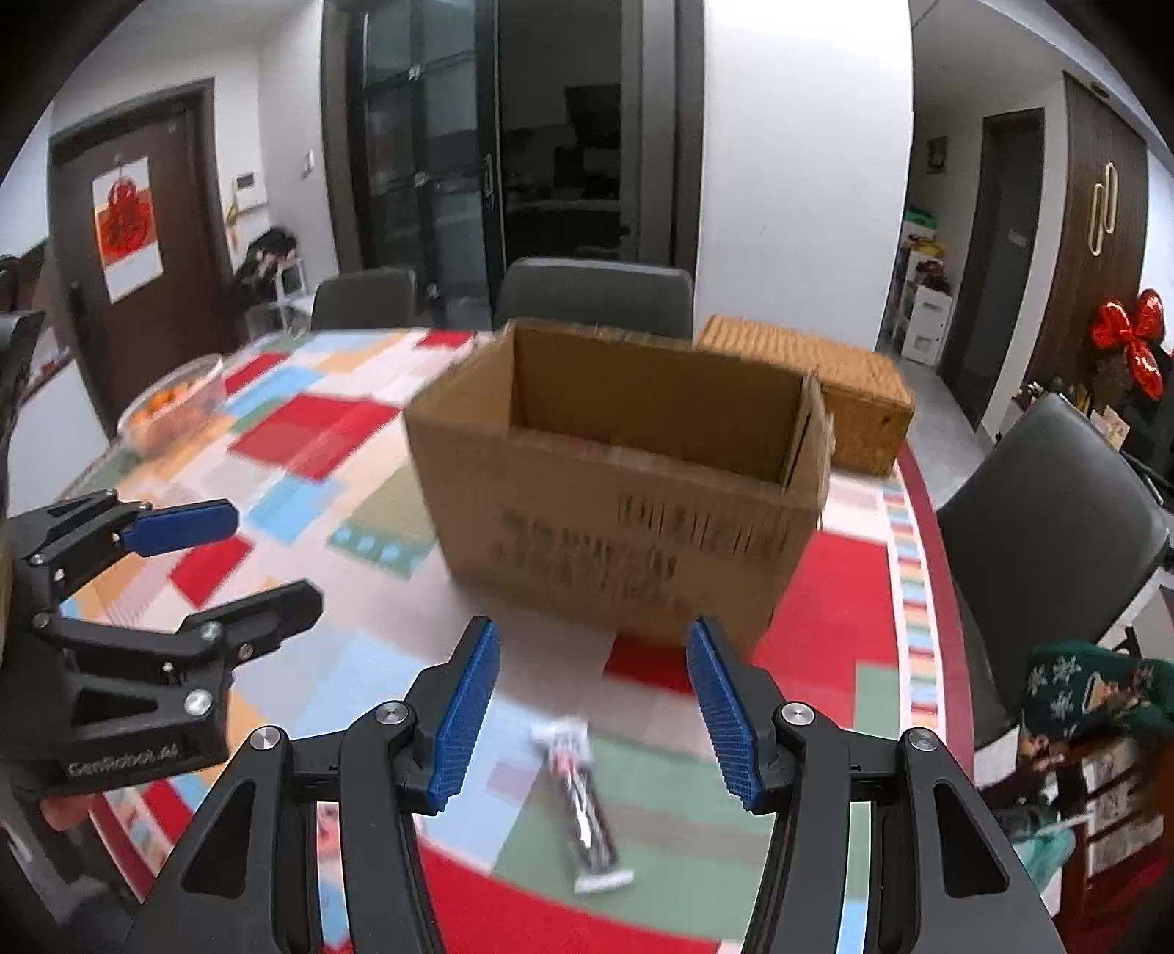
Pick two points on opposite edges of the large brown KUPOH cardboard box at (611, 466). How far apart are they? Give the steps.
Physical size ≈ 20.6 cm
Edge pixels: (574, 617), (645, 336)
Size in the image = √((645 − 574)² + (617 − 336)²) = 290 px
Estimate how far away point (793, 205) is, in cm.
97.8
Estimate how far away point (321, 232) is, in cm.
151.2
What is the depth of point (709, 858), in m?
0.187
